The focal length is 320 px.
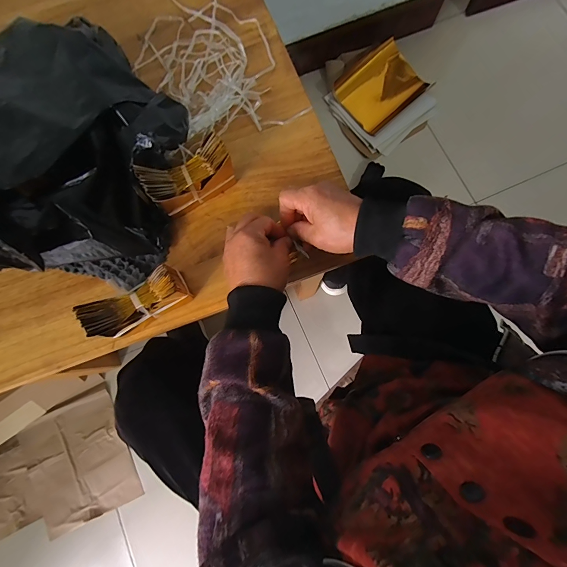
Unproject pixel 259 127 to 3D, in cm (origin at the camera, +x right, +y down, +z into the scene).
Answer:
(-3.3, -21.6, 44.1)

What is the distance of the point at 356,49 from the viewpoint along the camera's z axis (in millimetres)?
991

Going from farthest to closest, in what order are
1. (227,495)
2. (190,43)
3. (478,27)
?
1. (478,27)
2. (190,43)
3. (227,495)

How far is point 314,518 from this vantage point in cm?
24.9

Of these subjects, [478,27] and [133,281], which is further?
[478,27]

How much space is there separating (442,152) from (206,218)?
0.809 meters

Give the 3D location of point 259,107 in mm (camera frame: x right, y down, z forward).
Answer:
(-33, -246, 447)

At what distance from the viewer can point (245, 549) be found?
203 millimetres

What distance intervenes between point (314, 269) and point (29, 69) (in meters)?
0.431

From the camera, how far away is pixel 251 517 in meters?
0.227

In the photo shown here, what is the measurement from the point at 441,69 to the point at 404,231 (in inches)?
43.72

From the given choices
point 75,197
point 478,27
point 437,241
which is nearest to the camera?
point 437,241

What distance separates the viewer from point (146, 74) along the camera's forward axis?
0.462 metres

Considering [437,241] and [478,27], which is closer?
[437,241]

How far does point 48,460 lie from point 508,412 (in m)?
0.983

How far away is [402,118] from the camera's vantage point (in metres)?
0.983

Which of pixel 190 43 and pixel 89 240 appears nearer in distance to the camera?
pixel 89 240

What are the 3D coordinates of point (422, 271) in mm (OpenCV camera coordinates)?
(129, -11, 297)

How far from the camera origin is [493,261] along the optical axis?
28.0 cm

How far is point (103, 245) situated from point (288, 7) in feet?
2.672

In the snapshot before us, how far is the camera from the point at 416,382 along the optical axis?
0.347 m

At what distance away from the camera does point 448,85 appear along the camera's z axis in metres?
1.074

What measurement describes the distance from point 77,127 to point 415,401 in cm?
47.3
